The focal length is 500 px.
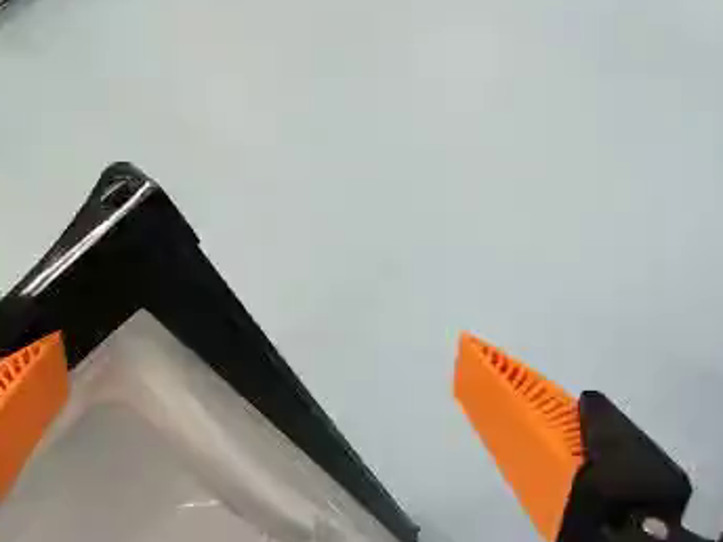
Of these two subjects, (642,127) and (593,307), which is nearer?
(593,307)

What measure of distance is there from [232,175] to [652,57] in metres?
1.071

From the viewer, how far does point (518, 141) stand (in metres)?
1.231

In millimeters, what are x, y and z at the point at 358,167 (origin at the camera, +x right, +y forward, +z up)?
(-12, 1285, 266)

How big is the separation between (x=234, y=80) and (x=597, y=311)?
1.277m

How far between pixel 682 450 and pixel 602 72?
0.877 meters

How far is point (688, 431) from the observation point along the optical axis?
85.6 cm

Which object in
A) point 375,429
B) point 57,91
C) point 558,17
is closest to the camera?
point 375,429

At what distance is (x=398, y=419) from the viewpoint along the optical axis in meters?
0.924

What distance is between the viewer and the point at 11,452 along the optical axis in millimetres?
131

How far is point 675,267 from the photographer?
3.275ft

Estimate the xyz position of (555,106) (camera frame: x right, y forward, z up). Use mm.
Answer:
(451, 1272, 395)

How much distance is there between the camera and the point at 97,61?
1946mm

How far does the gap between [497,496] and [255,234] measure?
2.431 feet

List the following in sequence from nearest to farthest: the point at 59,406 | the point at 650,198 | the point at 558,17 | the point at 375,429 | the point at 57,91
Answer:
1. the point at 59,406
2. the point at 375,429
3. the point at 650,198
4. the point at 558,17
5. the point at 57,91

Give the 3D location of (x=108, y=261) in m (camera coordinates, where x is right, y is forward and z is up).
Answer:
(-0.101, 0.186, 0.003)

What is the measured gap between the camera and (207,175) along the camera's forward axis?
139.0 cm

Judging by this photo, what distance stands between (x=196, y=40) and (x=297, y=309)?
1.351 metres

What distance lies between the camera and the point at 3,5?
8.759 ft

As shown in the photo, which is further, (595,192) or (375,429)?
(595,192)

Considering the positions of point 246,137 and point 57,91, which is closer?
point 246,137

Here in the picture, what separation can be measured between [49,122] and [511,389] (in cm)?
215.0

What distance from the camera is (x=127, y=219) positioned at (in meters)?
0.186
